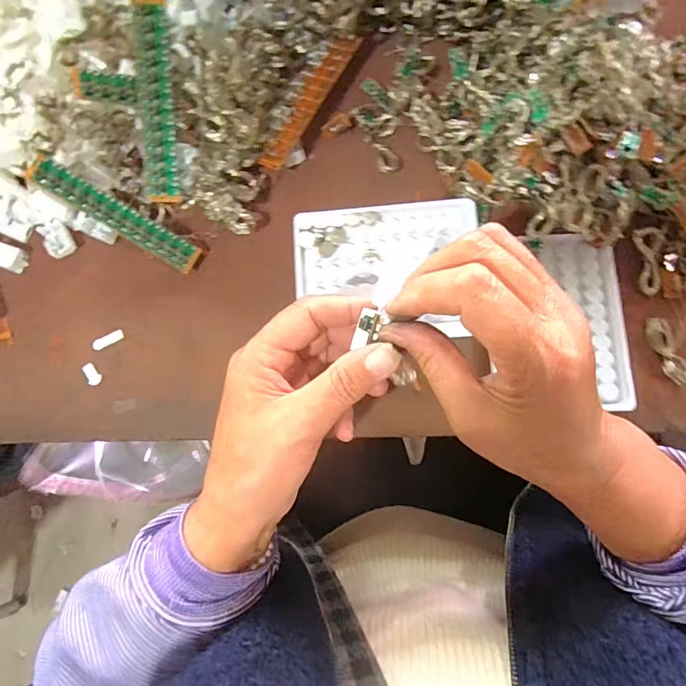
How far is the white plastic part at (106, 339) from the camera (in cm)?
34.9
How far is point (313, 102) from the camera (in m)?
0.34
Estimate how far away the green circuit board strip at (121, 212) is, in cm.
33.3
